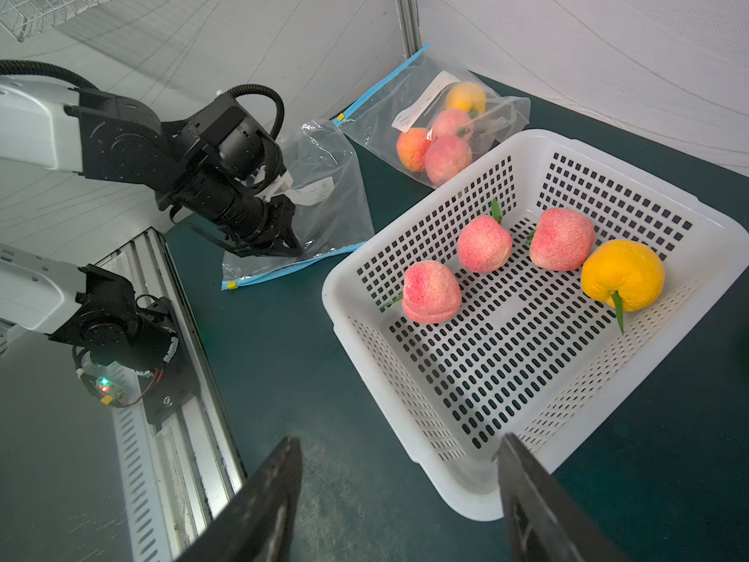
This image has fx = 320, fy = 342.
Input: With the camera turning leftward, would whatever is at the centre of the current view leave the shot later or earlier than the green leaf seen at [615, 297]?
A. earlier
B. later
Output: B
Input: Is the claim 'the green leaf is not on the right side of the photo' correct?
A. no
B. yes
Output: A
Input: If the image were rotated a full 360 degrees, which side would the white perforated basket seen at [531, 366] be on, left or right?
A. left
B. right
Output: B
